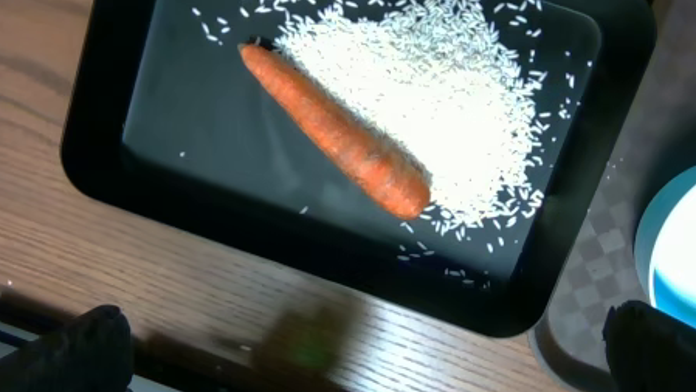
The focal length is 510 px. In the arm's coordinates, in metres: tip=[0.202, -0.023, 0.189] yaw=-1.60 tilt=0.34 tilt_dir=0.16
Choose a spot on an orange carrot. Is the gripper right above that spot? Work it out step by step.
Orange carrot: pixel (332, 150)
Going straight down, the gripper lands at: (386, 179)
Error right in the image ≈ -0.028 m
Error up in the image ≈ 0.014 m
Image right, in the arm's axes = (cos(yaw), sin(yaw)) = (cos(-1.60), sin(-1.60)) = (-0.029, -1.000)
Image up, in the arm's axes = (-sin(yaw), cos(yaw)) = (1.000, -0.029)
Move = error right × image right + error up × image up = -0.028 × (-0.029, -1.000) + 0.014 × (1.000, -0.029) = (0.015, 0.028) m
Goal = tip + move = (0.202, -0.023) + (0.015, 0.028) = (0.217, 0.005) m
Distance to move = √(0.015² + 0.028²) = 0.032 m
Lined up (within 0.02 m)? 0.032 ≥ 0.02, so no
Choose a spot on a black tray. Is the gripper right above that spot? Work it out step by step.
Black tray: pixel (199, 59)
Going straight down, the gripper lands at: (386, 179)
Error right in the image ≈ -0.110 m
Error up in the image ≈ 0.063 m
Image right, in the arm's axes = (cos(yaw), sin(yaw)) = (cos(-1.60), sin(-1.60)) = (-0.029, -1.000)
Image up, in the arm's axes = (-sin(yaw), cos(yaw)) = (1.000, -0.029)
Move = error right × image right + error up × image up = -0.110 × (-0.029, -1.000) + 0.063 × (1.000, -0.029) = (0.066, 0.108) m
Goal = tip + move = (0.202, -0.023) + (0.066, 0.108) = (0.268, 0.085) m
Distance to move = √(0.066² + 0.108²) = 0.127 m
Lined up (within 0.02 m)? 0.127 ≥ 0.02, so no
